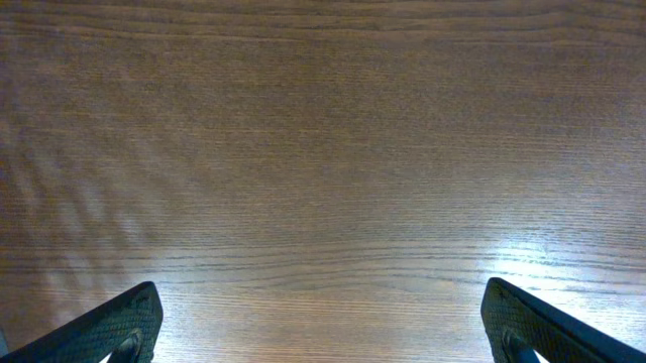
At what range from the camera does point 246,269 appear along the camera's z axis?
236mm

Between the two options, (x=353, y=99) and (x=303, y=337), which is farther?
(x=303, y=337)

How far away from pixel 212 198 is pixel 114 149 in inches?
2.75

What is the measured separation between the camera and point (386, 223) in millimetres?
223

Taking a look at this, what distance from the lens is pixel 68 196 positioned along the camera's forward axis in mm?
223

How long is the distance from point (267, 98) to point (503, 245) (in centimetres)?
18.7

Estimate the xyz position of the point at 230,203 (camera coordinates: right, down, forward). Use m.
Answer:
(-0.063, 0.014, 0.221)

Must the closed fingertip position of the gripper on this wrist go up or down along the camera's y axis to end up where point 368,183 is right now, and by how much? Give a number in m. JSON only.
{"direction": "up", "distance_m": 0.033}

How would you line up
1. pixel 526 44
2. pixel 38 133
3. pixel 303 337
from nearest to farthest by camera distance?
pixel 526 44
pixel 38 133
pixel 303 337

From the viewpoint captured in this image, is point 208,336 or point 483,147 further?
point 208,336

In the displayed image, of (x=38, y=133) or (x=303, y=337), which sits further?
(x=303, y=337)

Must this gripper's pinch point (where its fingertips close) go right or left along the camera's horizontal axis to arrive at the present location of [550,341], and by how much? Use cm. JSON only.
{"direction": "right", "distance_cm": 4.9}

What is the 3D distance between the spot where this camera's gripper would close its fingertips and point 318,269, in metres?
0.14

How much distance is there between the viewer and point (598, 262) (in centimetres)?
22.8

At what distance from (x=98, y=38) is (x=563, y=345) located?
0.822 ft

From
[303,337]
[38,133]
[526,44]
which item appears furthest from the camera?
[303,337]

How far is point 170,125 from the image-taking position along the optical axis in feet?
0.68

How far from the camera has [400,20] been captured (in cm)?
18.5

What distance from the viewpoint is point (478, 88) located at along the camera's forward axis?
0.640ft

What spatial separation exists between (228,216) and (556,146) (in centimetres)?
21.7

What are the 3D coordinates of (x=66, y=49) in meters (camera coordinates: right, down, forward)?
(-0.154, -0.079, 0.194)

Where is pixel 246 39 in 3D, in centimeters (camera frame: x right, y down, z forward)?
(-4.5, -8.3, 19.0)

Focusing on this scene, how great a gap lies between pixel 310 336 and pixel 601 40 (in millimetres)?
271

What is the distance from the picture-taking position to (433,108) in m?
0.20

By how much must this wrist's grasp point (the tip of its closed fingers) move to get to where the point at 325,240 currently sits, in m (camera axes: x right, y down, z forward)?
(0.002, 0.007, 0.133)

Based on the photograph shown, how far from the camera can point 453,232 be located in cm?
22.4

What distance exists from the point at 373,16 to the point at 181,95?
12.4 centimetres
